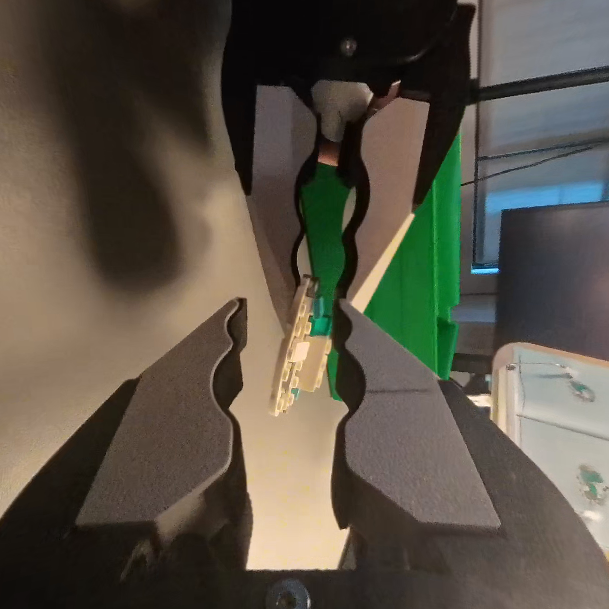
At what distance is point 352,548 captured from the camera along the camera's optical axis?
0.45m

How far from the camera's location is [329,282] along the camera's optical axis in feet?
1.07

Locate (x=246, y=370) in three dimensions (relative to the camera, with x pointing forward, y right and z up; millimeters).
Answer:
(245, -39, -45)

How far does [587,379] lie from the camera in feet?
1.64

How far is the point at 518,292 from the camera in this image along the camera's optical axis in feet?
4.43

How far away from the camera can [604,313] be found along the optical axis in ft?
4.17

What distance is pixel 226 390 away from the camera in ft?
0.33

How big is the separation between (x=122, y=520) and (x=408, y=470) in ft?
0.17

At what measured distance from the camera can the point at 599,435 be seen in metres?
0.44

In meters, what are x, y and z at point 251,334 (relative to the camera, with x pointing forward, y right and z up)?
(0.251, -0.036, -0.021)

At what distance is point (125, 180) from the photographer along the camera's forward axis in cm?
16.4

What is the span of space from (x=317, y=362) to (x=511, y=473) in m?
0.10

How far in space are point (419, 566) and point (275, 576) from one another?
0.03 meters

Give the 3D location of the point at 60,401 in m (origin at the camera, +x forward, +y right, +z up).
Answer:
(0.135, -0.090, -0.036)

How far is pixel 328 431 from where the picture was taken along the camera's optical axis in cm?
37.4

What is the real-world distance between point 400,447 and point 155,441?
50 mm

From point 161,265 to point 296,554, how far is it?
275 millimetres
